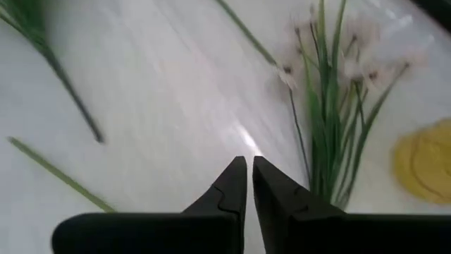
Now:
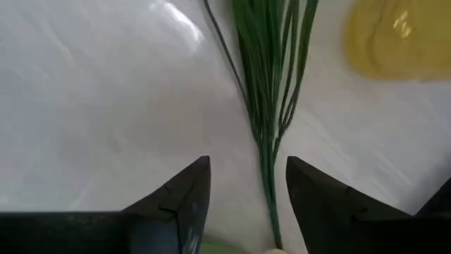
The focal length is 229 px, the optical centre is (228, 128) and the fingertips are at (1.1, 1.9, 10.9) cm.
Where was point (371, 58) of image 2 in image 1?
[418, 180]
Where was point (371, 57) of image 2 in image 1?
[418, 180]
